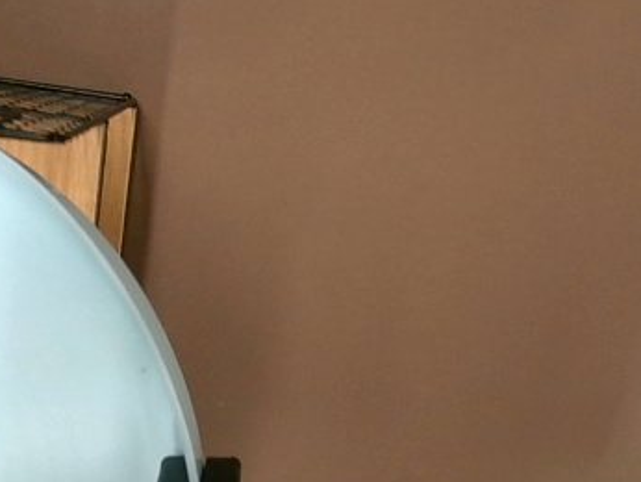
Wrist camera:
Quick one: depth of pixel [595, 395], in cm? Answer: 62.8 cm
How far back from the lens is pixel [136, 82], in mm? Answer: 507 mm
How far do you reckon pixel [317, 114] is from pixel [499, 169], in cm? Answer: 14.7 cm
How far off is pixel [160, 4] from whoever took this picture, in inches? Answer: 19.5 in
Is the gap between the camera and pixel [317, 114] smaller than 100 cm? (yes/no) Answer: yes
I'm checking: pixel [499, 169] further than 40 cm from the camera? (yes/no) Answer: yes
